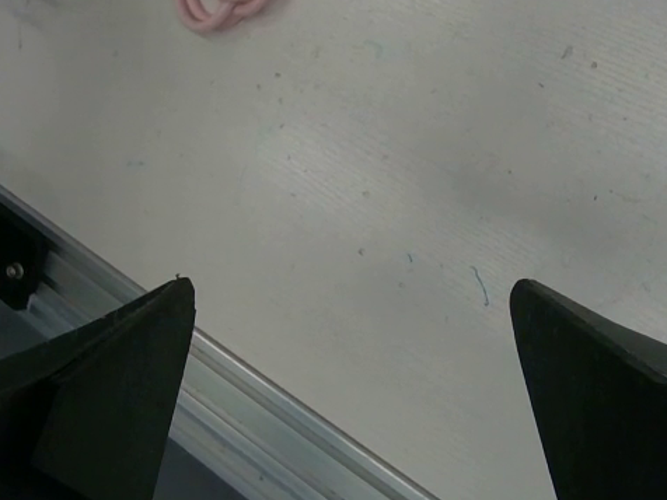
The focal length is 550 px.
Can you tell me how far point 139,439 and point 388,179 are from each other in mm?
238

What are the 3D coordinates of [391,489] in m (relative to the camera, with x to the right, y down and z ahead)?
(0.038, 0.154, 0.360)

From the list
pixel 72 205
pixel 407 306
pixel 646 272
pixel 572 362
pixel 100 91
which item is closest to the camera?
pixel 572 362

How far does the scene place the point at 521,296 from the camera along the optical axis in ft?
0.468

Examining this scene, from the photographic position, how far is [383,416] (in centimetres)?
35.5

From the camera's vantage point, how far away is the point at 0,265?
0.464 metres

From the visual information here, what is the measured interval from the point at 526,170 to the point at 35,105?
1.225ft

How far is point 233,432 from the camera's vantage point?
40.3 centimetres

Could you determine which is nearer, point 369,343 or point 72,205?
point 369,343

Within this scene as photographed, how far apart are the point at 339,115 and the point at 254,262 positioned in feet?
0.377

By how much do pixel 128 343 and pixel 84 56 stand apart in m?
0.369

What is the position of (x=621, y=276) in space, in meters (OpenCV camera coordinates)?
(0.152, 0.014, 0.283)

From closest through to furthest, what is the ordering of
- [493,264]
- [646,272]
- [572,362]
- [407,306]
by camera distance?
[572,362] < [646,272] < [493,264] < [407,306]

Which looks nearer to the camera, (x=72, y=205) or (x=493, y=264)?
(x=493, y=264)

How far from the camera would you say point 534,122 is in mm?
288

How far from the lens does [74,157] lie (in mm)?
427

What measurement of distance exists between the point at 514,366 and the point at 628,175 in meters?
0.122

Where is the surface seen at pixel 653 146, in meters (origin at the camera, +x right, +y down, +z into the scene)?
(0.161, -0.052, 0.266)

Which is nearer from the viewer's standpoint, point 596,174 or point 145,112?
point 596,174

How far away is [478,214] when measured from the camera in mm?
309

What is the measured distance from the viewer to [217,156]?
37.3 centimetres

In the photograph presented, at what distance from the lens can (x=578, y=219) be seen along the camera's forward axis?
0.287 meters

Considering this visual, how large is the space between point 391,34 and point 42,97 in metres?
0.286
